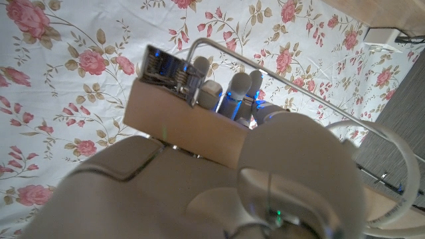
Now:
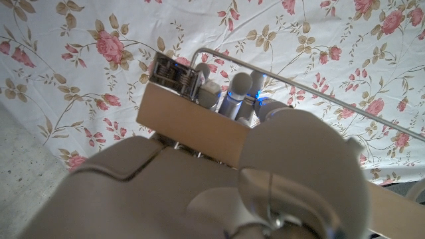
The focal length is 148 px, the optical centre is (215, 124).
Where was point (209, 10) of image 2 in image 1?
[160, 24]
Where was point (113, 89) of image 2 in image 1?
[22, 64]
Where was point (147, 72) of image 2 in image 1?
[78, 60]
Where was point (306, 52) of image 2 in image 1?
hidden
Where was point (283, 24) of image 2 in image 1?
[225, 59]
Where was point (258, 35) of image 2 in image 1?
hidden
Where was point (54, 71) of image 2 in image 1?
out of view
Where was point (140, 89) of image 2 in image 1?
[64, 74]
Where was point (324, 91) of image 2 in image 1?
hidden
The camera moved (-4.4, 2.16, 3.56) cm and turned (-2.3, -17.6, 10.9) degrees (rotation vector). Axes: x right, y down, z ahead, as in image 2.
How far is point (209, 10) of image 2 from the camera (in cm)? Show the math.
Match in image 1: (160, 24)
Lens distortion: small, but non-square pixels can throw off triangulation
Depth ≈ 31.8 cm
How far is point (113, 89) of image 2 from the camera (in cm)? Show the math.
Match in image 1: (22, 64)
Lens distortion: small, but non-square pixels can throw off triangulation
Depth ≈ 36.9 cm
